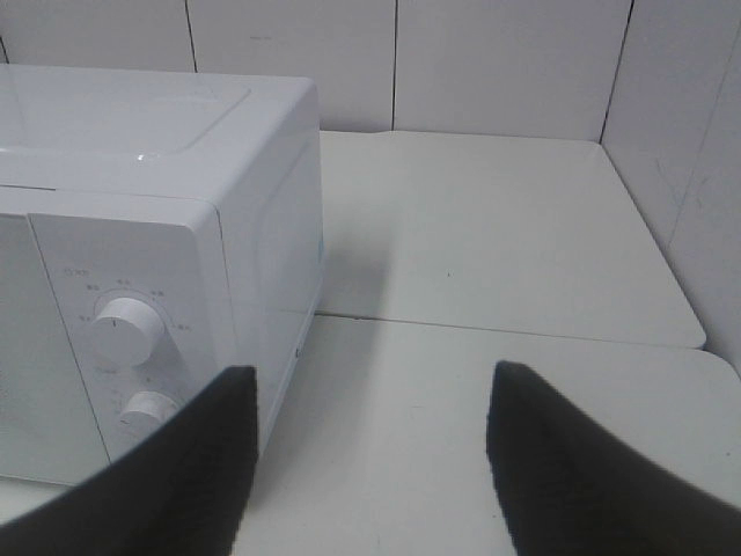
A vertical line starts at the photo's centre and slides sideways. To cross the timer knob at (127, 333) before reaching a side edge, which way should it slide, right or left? Left.
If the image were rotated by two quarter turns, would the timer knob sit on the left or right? Right.
